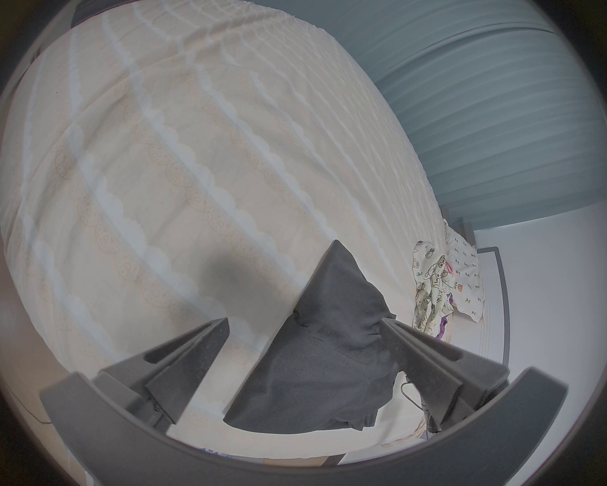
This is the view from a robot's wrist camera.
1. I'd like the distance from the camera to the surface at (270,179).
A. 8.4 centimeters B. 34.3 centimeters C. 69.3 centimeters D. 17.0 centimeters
D. 17.0 centimeters
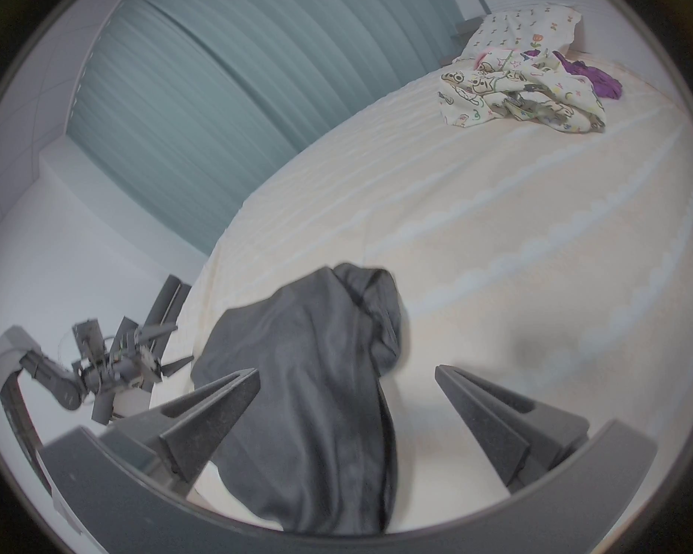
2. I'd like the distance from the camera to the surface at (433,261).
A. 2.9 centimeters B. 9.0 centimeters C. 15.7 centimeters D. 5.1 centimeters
C. 15.7 centimeters
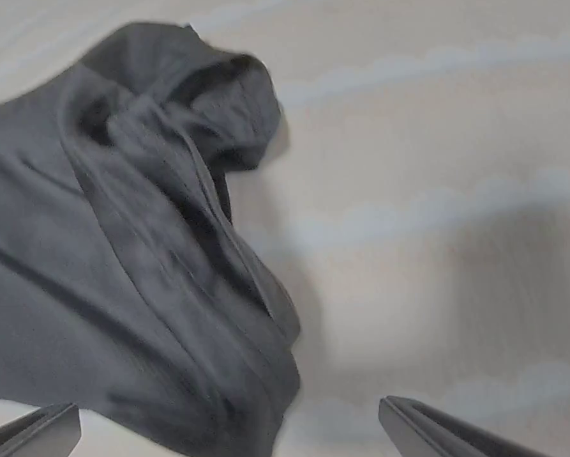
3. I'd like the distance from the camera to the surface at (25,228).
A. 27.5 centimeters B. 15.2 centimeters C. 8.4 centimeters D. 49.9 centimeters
B. 15.2 centimeters
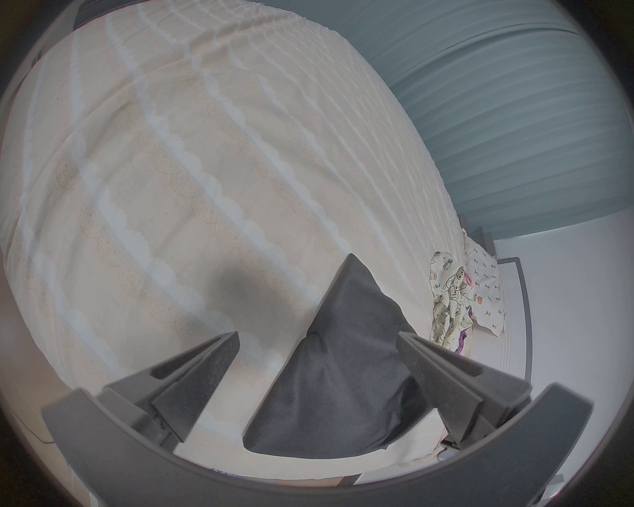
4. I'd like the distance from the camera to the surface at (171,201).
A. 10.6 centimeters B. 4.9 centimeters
A. 10.6 centimeters
